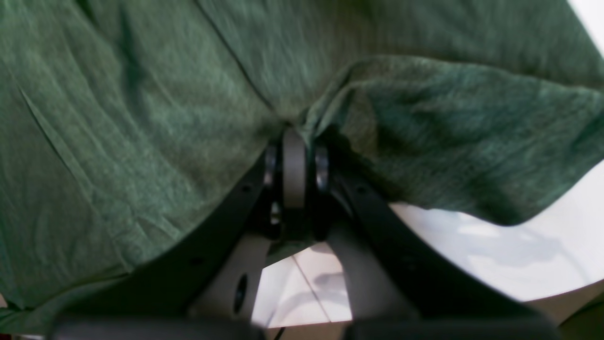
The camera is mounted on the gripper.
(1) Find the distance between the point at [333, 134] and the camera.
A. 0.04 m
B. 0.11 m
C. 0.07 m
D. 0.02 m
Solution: B.
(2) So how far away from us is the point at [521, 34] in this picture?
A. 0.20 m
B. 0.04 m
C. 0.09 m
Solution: C.
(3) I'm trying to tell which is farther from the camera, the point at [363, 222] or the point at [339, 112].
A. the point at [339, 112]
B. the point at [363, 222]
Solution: A.
